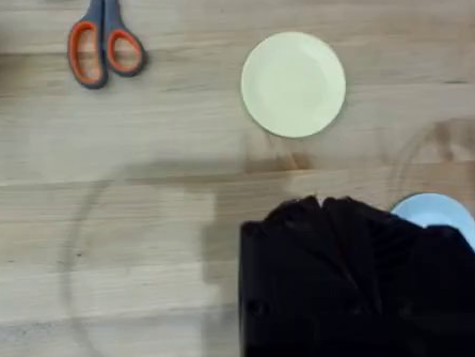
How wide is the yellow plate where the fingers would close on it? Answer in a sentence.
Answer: Edge to edge, the yellow plate spans 11.5 centimetres.
